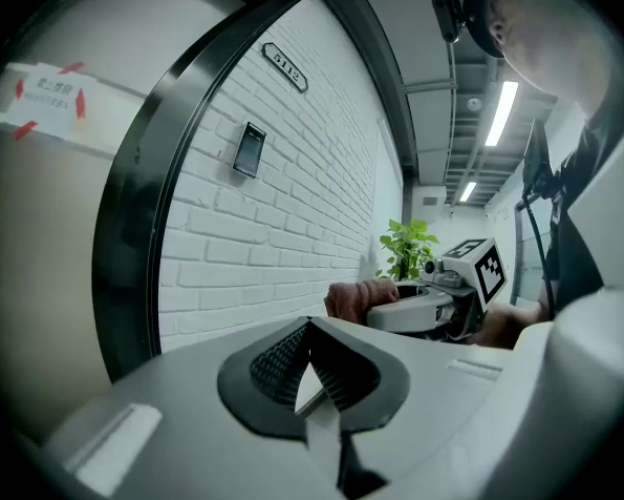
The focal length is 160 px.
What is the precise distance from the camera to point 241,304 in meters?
0.449

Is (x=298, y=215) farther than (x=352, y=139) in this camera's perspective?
No

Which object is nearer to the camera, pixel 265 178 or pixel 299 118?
pixel 265 178

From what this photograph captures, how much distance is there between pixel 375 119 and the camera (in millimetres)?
1350

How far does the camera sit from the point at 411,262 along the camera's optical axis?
4.329 ft

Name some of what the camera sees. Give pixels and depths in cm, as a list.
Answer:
- keypad (249, 149): 36.7 cm

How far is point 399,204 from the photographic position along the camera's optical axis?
279.2cm

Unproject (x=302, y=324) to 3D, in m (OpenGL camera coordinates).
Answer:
(-0.006, -0.049, -0.099)

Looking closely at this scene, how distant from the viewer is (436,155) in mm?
2063

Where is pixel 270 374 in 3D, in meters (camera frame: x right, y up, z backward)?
(-0.021, -0.065, -0.069)

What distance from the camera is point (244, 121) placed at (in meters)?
0.358

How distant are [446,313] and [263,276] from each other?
1.572ft

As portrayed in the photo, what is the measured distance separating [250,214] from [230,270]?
16.8 centimetres

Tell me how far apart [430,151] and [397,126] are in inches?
27.45

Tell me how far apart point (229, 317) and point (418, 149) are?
324.3 centimetres

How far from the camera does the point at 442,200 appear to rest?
3.088 metres

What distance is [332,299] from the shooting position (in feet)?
0.569

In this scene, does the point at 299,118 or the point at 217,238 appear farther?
the point at 299,118
